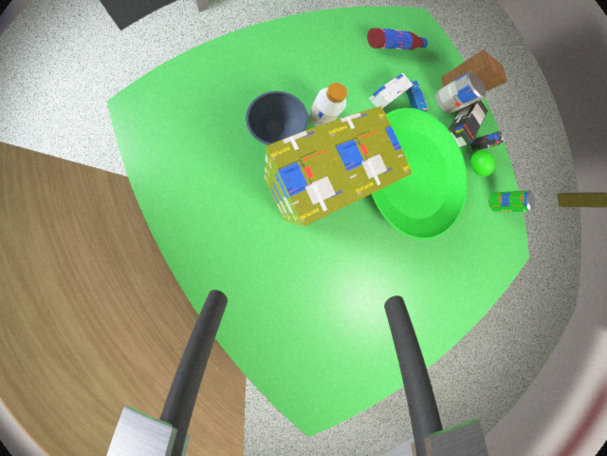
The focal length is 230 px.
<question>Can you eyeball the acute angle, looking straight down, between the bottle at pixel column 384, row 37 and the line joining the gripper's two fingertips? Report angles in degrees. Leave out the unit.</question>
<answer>20</answer>
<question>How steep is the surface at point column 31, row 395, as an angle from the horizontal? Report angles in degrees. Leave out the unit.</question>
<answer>90</answer>
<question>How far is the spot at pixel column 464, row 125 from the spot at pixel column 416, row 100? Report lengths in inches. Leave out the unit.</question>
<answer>4.8</answer>
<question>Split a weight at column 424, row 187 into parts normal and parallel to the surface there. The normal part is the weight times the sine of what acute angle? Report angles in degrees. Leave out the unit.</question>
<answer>90</answer>
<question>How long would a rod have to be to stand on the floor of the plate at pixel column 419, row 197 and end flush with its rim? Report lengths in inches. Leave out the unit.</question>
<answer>1.0</answer>
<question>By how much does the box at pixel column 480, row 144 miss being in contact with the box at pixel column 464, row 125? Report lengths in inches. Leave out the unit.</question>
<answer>1.2</answer>
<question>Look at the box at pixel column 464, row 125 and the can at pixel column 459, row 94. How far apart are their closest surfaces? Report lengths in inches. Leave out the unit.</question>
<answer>0.7</answer>
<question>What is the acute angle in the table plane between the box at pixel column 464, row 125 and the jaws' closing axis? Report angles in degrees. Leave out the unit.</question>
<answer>49</answer>
